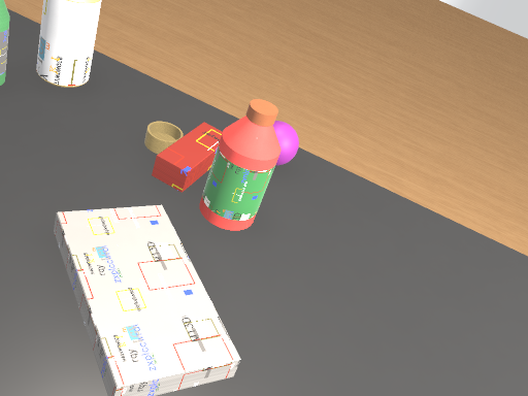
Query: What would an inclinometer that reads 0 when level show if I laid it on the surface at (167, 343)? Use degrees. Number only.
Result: 0
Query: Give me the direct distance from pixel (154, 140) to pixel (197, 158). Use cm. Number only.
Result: 6
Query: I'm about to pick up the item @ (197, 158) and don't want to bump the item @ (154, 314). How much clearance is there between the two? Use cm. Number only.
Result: 6
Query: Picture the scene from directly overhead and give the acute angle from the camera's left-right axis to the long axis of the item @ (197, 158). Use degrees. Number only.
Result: 65
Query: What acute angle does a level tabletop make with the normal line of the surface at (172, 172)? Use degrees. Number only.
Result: 0
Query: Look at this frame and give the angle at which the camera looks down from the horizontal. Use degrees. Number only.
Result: 35
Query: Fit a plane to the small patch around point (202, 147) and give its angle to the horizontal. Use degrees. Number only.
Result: 0
